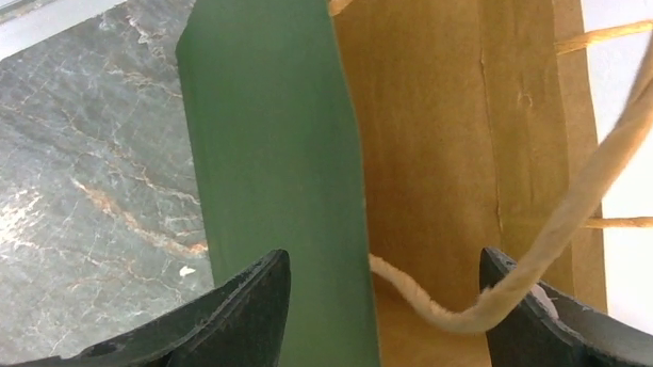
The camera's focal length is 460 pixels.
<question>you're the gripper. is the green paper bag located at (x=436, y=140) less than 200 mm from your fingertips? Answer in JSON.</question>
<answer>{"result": true}</answer>
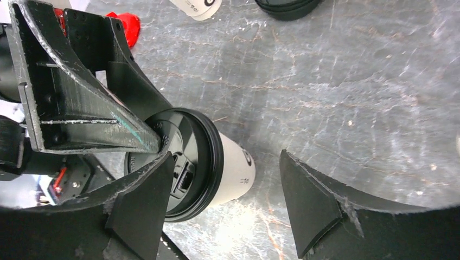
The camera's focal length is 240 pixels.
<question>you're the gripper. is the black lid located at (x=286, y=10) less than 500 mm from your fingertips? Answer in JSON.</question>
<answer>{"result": true}</answer>
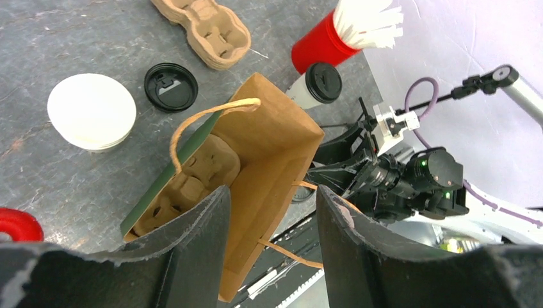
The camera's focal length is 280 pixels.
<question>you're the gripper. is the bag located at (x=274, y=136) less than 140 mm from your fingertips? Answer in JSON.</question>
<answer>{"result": false}</answer>
